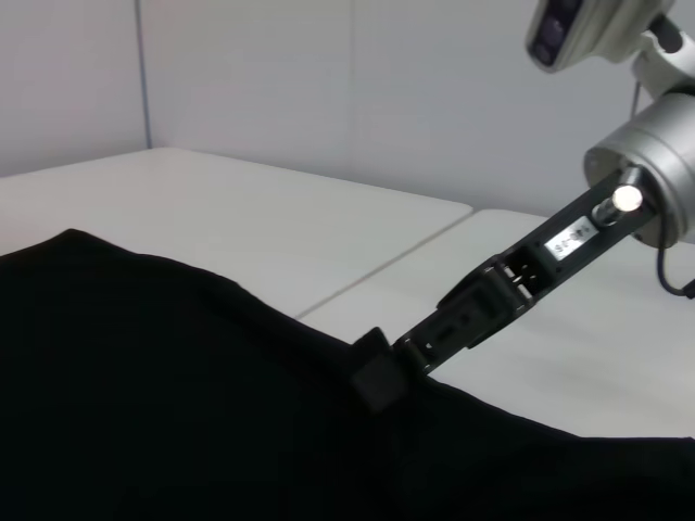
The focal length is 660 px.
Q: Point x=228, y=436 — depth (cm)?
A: 40.3 centimeters
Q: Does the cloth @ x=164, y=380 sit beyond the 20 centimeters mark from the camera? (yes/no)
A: yes
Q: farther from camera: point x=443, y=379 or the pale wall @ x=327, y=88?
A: the pale wall @ x=327, y=88
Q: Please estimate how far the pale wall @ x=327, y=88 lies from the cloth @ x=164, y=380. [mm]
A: 627 millimeters
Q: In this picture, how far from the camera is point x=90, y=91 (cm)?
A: 105.2 centimeters
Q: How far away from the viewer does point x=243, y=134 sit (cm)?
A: 107.5 centimeters
